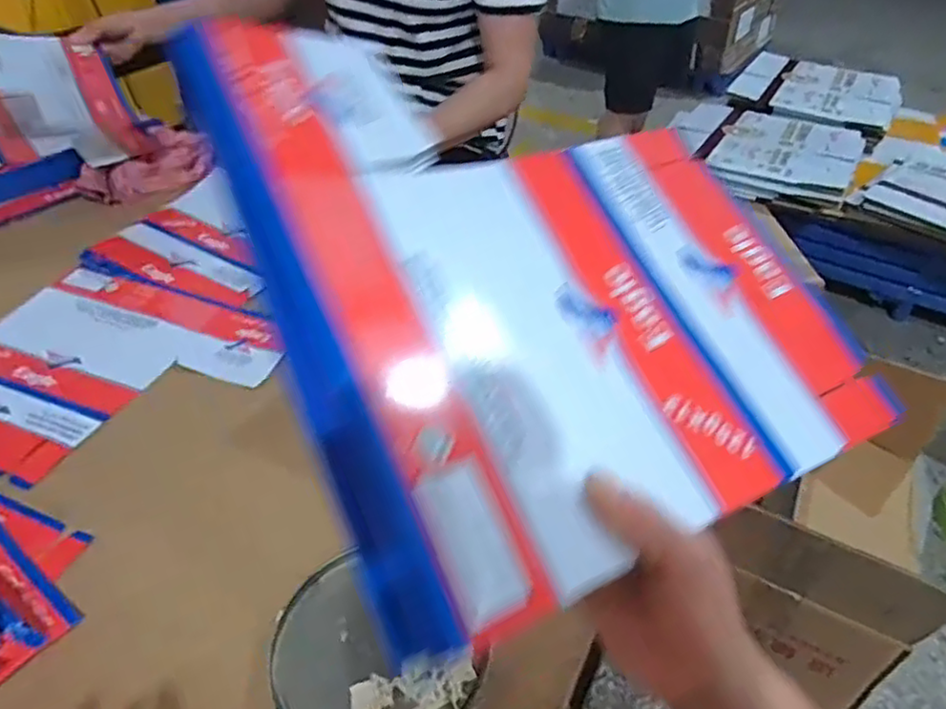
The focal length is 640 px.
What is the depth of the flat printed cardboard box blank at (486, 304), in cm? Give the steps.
Edges: (232, 21), (459, 651)
Physical size ≈ 37.0 cm
Size in pixels = √((459 − 232)² + (651 − 21)²) = 670 px
Distance from the camera = focal length × physical size ÷ size in pixels = 640 × 37.0 ÷ 670 = 35.3 cm
